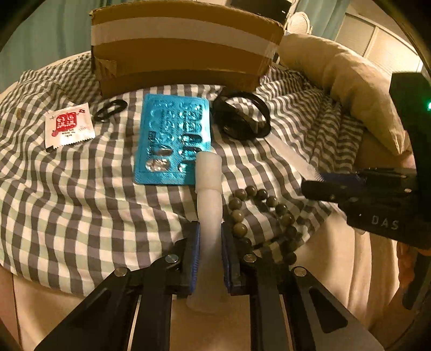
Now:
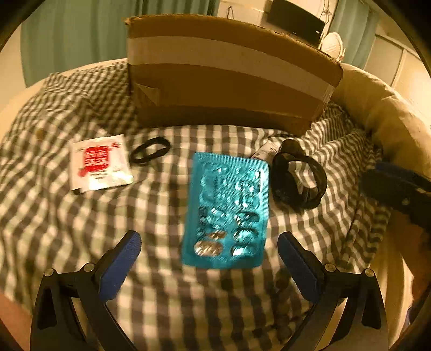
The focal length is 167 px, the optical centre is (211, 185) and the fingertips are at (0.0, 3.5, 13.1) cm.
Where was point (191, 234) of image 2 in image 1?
[141, 156]
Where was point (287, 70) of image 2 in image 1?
[225, 33]
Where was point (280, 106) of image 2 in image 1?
[224, 64]
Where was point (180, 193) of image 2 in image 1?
[133, 138]
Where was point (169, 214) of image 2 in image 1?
[124, 153]
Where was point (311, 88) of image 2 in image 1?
[252, 46]
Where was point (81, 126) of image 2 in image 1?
[53, 103]
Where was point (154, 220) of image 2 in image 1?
[111, 158]
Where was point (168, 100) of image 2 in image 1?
[124, 70]
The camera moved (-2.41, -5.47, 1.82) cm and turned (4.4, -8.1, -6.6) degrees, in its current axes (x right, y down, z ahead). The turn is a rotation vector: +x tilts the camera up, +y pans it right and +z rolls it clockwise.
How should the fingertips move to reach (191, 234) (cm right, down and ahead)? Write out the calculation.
Same point in image 1: (141, 156)
Lens distortion: small
Corrected for the turn = (141, 156) rotated by (-4.4, 8.1, 6.6) degrees = (171, 164)
Shift in y = 164 − 234 = -70 px
Pixels from centre = 164 − 185 = -21 px
Depth = (focal length × move down − pixels from centre × move ahead) / shift = (167 × (-5.47) − (-21) × 1.82) / (-70) = (-913.49 − (-38.22)) / (-70) = -875.27 / (-70) = 12.5 cm
Right of the camera ≈ -1.6 cm
Down from the camera ≈ 3.8 cm
From the fingertips = (right, down, depth) − fingertips = (-1.6, 3.8, 12.5) − (0.0, 3.5, 13.1) = (-1.6, 0.3, -0.6) cm
Between the fingers? yes
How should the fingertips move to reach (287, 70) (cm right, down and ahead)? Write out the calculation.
Same point in image 1: (225, 33)
Lens distortion: too large to triangulate
Depth ≈ 13.9 cm
Right of the camera ≈ 8.4 cm
Down from the camera ≈ -12.7 cm
From the fingertips = (right, down, depth) − fingertips = (8.4, -12.7, 13.9) − (0.0, 3.5, 13.1) = (8.4, -16.2, 0.8) cm
Between the fingers? no
